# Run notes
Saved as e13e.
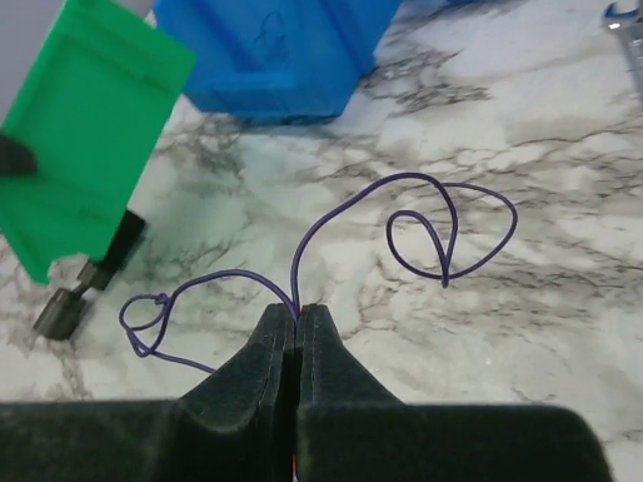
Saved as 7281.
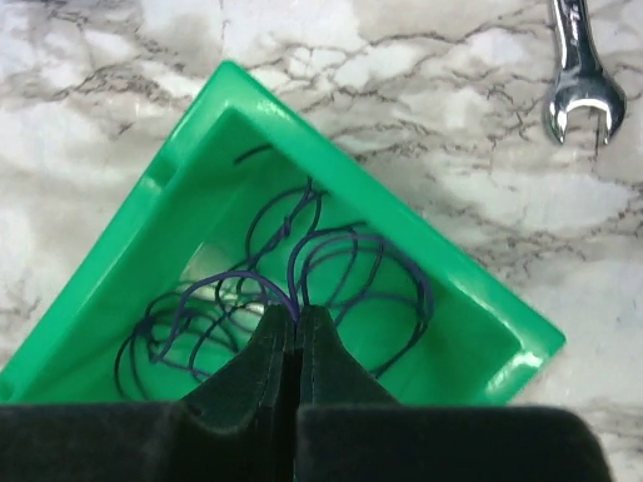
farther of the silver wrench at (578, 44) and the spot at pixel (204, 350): the spot at pixel (204, 350)
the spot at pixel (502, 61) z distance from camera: 196 millimetres
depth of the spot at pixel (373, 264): 211 millimetres
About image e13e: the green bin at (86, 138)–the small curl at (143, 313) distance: 156 millimetres
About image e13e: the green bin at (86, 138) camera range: 292 millimetres
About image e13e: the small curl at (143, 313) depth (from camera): 392 millimetres
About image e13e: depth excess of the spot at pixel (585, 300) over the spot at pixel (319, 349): 136 millimetres
